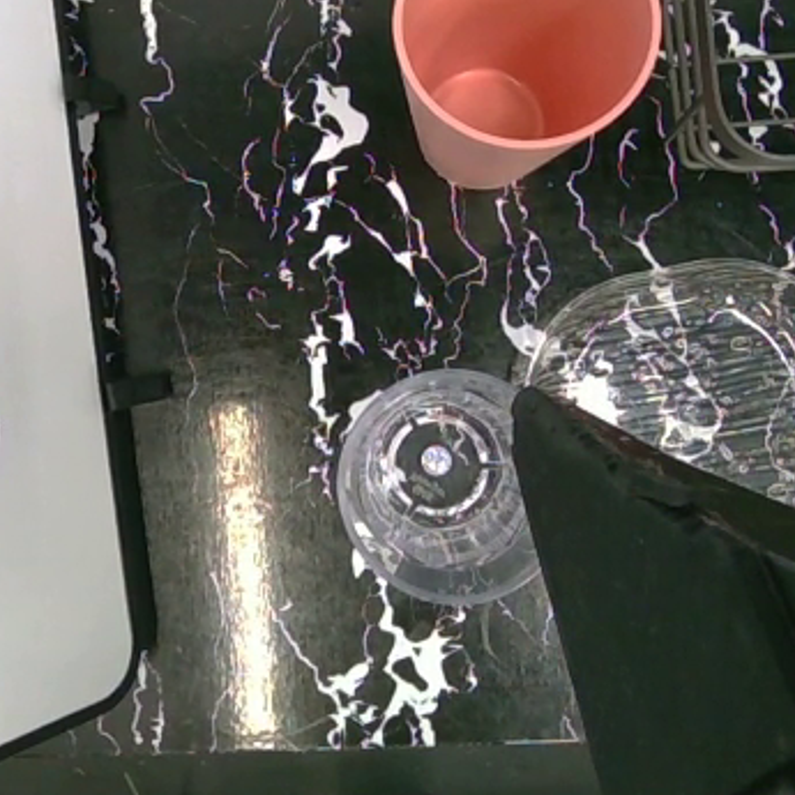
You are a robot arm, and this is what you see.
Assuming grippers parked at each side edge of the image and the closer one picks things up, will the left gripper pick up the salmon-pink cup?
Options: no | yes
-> no
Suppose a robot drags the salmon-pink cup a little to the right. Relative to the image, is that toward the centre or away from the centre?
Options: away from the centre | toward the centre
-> away from the centre
